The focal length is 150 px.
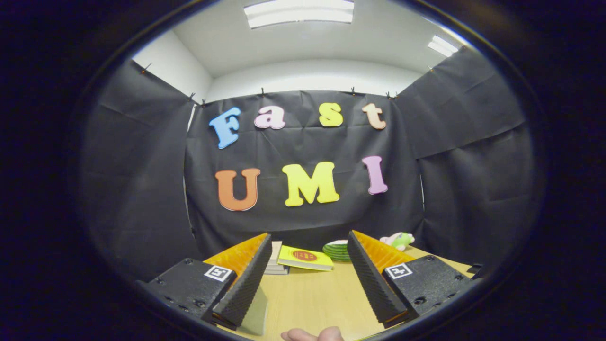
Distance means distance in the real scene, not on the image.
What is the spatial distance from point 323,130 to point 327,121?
0.375 feet

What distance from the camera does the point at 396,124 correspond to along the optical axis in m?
1.18

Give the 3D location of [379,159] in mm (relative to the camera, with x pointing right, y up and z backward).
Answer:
(549, 146, -1095)

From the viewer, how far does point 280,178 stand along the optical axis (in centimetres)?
104.5

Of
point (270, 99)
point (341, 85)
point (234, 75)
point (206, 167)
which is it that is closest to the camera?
point (206, 167)

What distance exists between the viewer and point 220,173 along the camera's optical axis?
1.02 metres

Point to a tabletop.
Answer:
(317, 298)

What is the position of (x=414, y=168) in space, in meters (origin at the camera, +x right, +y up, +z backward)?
(0.884, 0.073, -1.081)

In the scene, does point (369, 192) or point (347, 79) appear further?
point (347, 79)

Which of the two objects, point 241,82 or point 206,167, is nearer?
point 206,167

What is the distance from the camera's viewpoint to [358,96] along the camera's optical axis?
126.8 cm

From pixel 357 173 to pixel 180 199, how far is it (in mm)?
1326

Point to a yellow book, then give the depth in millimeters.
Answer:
[305,258], 650 millimeters

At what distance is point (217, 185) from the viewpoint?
1.01 m

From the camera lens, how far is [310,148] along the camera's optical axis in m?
1.11

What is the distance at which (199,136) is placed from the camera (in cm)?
106.7

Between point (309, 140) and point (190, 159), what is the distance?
0.98 meters

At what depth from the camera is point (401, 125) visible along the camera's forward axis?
1.17m

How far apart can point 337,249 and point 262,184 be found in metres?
0.67
